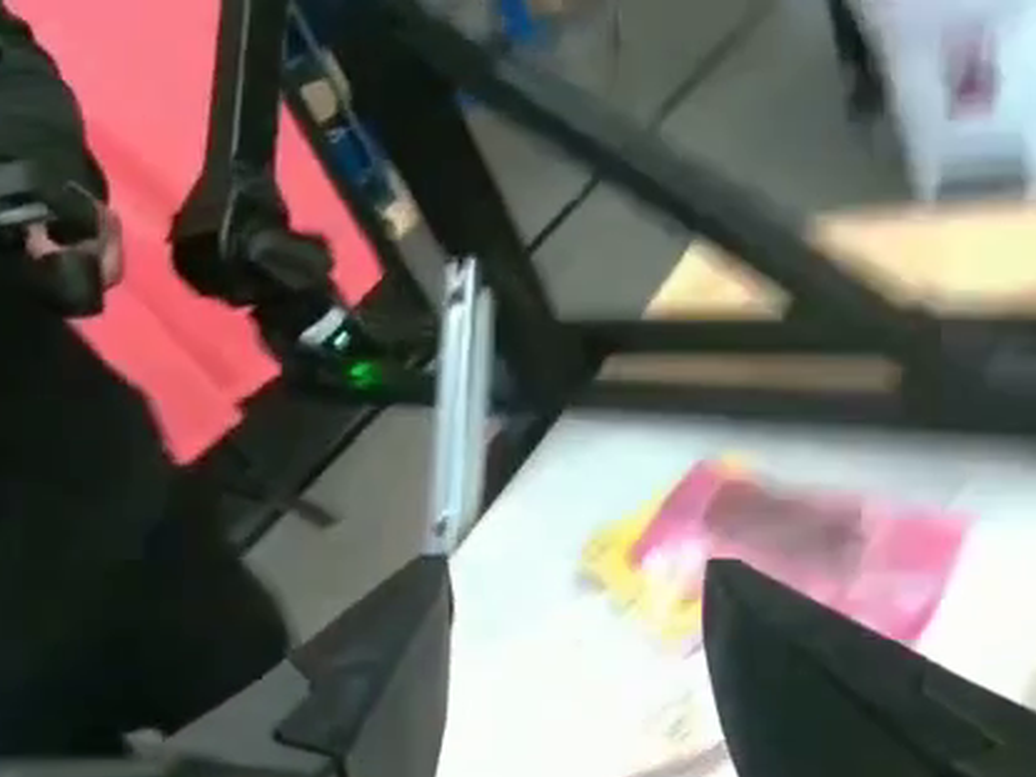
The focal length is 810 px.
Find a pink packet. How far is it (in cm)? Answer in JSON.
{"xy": [860, 550], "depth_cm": 30.2}
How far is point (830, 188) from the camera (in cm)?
212.5
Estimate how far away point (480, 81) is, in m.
0.322
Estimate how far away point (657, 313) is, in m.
0.454
